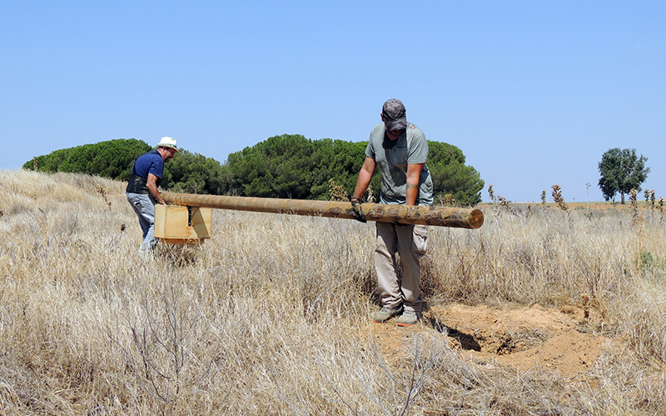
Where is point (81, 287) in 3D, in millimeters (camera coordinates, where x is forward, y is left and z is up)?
(4688, 2281, -716)

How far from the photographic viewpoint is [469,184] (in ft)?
96.0

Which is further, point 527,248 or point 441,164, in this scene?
point 441,164

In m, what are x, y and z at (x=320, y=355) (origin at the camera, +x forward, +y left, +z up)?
(3.00, 0.07, -0.85)

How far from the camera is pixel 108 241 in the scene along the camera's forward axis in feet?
21.8

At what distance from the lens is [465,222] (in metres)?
3.46

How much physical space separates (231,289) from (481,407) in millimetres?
2695

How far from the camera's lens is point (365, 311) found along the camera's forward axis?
4566mm

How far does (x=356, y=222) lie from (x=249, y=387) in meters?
4.56

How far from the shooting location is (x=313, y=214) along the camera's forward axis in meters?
4.79

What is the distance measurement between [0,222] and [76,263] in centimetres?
657

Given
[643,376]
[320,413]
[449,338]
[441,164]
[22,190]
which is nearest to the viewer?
[320,413]

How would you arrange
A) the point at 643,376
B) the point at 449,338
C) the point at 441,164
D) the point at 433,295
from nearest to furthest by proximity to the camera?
the point at 643,376
the point at 449,338
the point at 433,295
the point at 441,164

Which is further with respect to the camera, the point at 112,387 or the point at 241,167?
the point at 241,167

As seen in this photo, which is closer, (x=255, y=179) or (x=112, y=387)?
(x=112, y=387)

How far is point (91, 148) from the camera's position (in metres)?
29.0

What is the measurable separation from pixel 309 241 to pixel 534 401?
3054 millimetres

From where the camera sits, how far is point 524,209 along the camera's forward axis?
1368cm

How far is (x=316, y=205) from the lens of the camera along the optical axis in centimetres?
474

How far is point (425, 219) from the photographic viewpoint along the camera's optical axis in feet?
12.2

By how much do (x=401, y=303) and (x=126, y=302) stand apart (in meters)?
2.39

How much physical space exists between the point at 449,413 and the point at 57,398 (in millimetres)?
2136

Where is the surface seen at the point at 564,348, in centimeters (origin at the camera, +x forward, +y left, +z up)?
(379, -169, -103)
